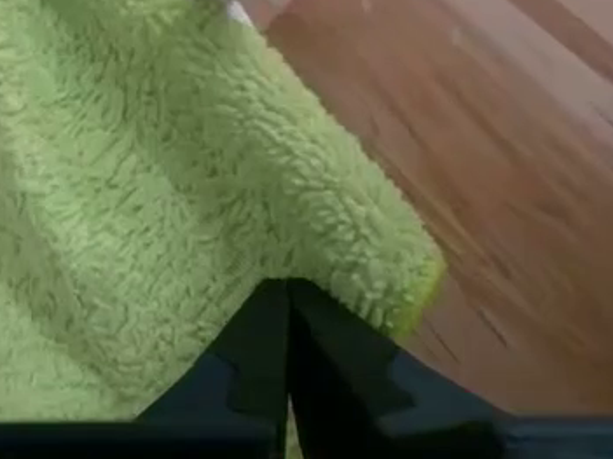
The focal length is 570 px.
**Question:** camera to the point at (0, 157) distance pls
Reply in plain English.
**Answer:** Looks like 12.0 centimeters.

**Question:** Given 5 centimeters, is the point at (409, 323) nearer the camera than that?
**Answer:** Nope.

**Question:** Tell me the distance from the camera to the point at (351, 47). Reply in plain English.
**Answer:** The point at (351, 47) sits about 11.4 centimeters away.

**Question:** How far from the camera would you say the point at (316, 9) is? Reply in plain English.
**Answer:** I'd estimate 11.5 centimeters.

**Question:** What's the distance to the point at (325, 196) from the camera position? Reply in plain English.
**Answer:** Its depth is about 10.5 centimeters.

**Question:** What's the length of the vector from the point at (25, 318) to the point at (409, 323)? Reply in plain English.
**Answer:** That's roughly 8.2 centimeters.

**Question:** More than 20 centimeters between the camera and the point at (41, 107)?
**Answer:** Nope.

